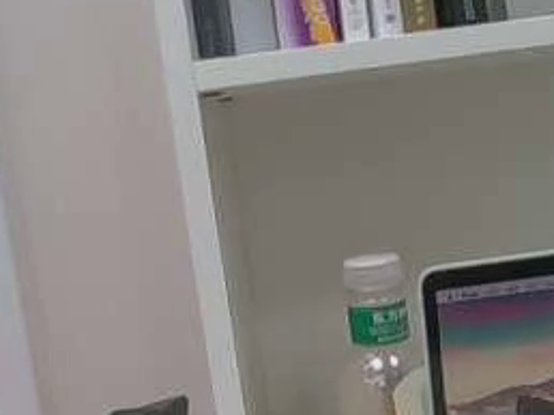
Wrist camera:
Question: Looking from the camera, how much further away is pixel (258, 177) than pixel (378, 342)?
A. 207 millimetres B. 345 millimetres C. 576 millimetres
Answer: A.

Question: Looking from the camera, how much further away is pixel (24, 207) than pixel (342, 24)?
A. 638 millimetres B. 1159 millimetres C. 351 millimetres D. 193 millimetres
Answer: D.

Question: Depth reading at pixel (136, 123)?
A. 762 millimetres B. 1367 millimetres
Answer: A.

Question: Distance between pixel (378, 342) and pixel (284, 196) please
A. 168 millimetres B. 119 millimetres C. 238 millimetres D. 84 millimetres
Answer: C.

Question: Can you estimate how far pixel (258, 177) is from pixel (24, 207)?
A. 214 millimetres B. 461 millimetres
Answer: A.

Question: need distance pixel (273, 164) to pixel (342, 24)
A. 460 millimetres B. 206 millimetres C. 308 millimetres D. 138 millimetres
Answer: B.

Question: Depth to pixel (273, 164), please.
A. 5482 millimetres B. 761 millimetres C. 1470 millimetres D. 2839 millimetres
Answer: B.

